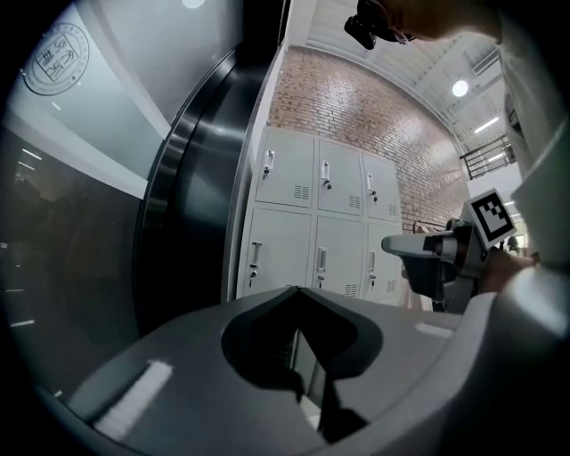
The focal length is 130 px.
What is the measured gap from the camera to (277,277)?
0.486 meters

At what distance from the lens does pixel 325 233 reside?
0.545 meters

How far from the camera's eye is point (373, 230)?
58.5 cm

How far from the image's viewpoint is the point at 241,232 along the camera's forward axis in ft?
1.644

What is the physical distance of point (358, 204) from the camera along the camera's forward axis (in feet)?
1.944

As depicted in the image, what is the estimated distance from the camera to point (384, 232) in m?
0.594

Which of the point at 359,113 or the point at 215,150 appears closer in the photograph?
the point at 215,150

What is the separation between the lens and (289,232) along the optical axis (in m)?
0.521

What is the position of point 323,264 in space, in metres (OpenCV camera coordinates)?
(0.154, 0.155, 0.525)

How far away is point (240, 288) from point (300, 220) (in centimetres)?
34.9

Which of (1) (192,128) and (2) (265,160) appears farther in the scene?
(2) (265,160)

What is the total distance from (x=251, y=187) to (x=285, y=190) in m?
0.138

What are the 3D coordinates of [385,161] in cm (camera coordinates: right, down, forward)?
(61.8, -40.3, 67.9)

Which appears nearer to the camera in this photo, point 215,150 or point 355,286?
point 215,150

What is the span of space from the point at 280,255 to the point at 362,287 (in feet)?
1.360

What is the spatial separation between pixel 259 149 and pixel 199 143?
0.281 metres

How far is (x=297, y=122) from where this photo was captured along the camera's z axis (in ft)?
3.846

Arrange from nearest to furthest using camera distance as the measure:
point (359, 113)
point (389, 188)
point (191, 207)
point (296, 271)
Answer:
point (191, 207) < point (296, 271) < point (389, 188) < point (359, 113)

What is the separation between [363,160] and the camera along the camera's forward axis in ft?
2.120

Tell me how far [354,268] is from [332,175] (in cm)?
44.3

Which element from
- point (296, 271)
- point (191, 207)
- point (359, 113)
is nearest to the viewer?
point (191, 207)

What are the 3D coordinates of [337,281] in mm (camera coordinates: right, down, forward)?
(221, 237, 525)

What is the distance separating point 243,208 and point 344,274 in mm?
498
